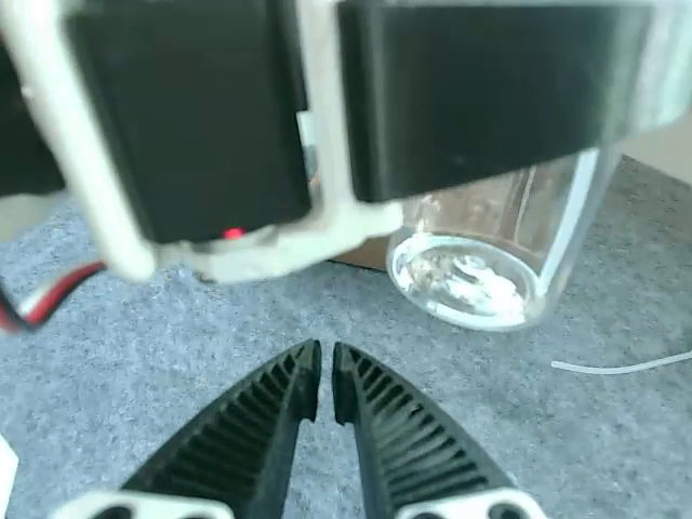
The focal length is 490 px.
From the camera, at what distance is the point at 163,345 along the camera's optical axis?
0.248m

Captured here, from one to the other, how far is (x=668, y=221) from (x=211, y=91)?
0.402 m

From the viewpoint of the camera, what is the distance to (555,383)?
0.249 meters

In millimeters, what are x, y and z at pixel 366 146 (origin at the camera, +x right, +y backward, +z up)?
(1, -61, 14)

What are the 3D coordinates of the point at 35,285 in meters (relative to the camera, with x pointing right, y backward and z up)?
(-0.178, -0.270, -0.014)

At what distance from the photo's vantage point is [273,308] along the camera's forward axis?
273 mm

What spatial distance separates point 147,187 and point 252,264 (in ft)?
0.059

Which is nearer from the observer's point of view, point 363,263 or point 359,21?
point 359,21

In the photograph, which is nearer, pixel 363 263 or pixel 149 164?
pixel 149 164

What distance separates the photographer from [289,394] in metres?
0.104

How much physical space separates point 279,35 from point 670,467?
0.251 meters

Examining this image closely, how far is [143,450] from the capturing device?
20.6cm

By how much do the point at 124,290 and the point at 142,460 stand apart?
10.5cm

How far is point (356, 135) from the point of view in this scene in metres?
0.061

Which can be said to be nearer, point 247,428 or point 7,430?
point 247,428

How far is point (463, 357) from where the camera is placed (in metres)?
0.257

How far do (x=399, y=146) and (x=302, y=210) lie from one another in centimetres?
1.5

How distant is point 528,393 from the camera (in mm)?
244

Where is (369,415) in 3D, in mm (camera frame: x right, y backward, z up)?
(2, -99, -31)

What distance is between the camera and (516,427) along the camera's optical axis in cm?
22.9

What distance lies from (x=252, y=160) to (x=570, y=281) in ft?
0.948

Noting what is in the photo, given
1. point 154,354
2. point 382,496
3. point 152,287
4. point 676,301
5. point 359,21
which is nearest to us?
point 359,21

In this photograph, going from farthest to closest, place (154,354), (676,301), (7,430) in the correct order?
(676,301) → (154,354) → (7,430)
